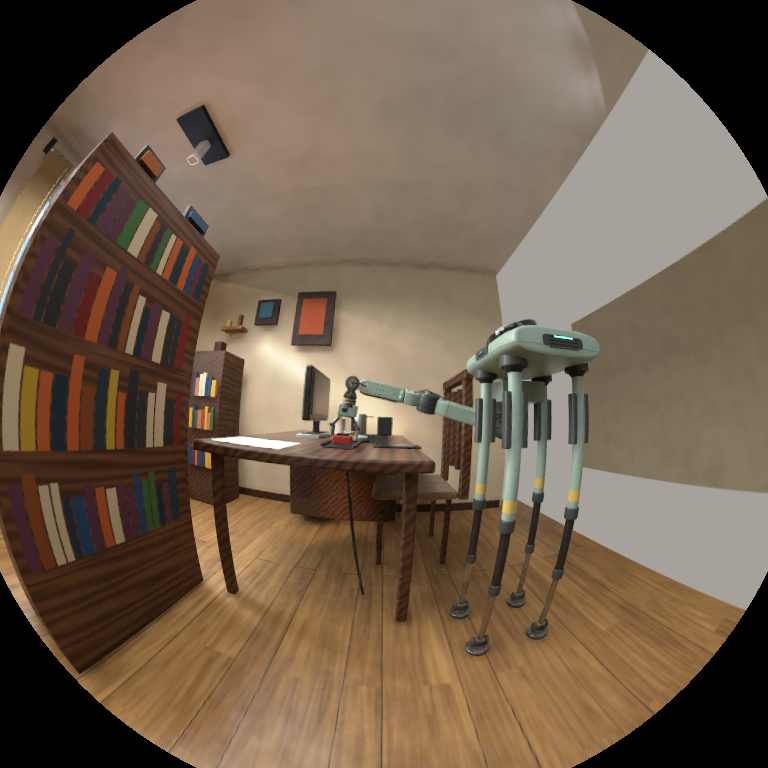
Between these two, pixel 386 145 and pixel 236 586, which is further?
pixel 386 145

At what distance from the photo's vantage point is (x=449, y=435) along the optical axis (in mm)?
1755

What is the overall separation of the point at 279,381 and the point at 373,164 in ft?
7.127

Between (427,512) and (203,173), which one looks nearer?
(203,173)

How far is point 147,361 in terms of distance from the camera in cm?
67.4

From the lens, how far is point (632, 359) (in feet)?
8.778

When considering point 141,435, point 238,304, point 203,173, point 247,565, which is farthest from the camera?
point 238,304

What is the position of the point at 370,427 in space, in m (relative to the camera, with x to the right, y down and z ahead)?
(-0.130, 0.420, 2.459)

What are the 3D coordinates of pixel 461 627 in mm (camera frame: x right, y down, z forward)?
(331, 1041, 714)

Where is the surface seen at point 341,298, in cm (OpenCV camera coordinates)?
(-45.8, -92.1, 264.6)

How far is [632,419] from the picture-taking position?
8.650 ft

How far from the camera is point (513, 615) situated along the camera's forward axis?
0.725 meters

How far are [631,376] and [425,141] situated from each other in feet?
13.747

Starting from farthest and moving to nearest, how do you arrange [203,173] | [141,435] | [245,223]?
[245,223]
[203,173]
[141,435]

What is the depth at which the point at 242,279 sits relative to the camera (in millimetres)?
2700

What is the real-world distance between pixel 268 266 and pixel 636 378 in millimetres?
5449

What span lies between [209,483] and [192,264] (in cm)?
191.9

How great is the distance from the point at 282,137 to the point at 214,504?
7.101 ft

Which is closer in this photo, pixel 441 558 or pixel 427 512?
pixel 441 558

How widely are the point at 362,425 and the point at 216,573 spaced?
1.327m

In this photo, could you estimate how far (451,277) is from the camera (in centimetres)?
268.6

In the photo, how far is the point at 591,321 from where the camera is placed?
3655 mm

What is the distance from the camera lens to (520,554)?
1.293m
